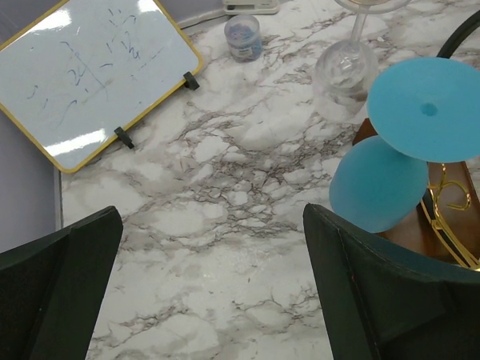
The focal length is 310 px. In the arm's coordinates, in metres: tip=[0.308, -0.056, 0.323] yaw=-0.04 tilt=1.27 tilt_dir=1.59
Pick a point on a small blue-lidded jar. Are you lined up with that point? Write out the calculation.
Small blue-lidded jar: at (242, 34)
Spot straight below the gripper: (259, 270)
Offset right in the image ≈ -0.006 m
Offset up in the image ≈ 0.368 m
Image right, in the arm's axes = (cos(yaw), sin(yaw)) = (cos(-0.04), sin(-0.04)) = (0.999, -0.040)
Image up, in the arm's axes = (-sin(yaw), cos(yaw)) = (0.040, 0.999)
Move = offset right · image right + offset up · image up = -0.006 · (0.999, -0.040) + 0.368 · (0.040, 0.999) = (0.009, 0.368) m
Target = tip + move = (0.308, -0.056) + (0.009, 0.368) = (0.317, 0.312) m
Length of the move = √(0.009² + 0.368²) = 0.368 m
Lined up (within 0.02 m)? 0.368 ≥ 0.02, so no
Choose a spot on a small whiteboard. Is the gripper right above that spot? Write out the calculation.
Small whiteboard: at (81, 75)
Spot straight below the gripper: (259, 270)
Offset right in the image ≈ -0.263 m
Offset up in the image ≈ 0.294 m
Image right, in the arm's axes = (cos(yaw), sin(yaw)) = (cos(-0.04), sin(-0.04)) = (0.999, -0.040)
Image up, in the arm's axes = (-sin(yaw), cos(yaw)) = (0.040, 0.999)
Move = offset right · image right + offset up · image up = -0.263 · (0.999, -0.040) + 0.294 · (0.040, 0.999) = (-0.251, 0.304) m
Target = tip + move = (0.308, -0.056) + (-0.251, 0.304) = (0.057, 0.248) m
Length of the move = √((-0.251)² + 0.304²) = 0.394 m
Lined up (within 0.02 m)? 0.394 ≥ 0.02, so no
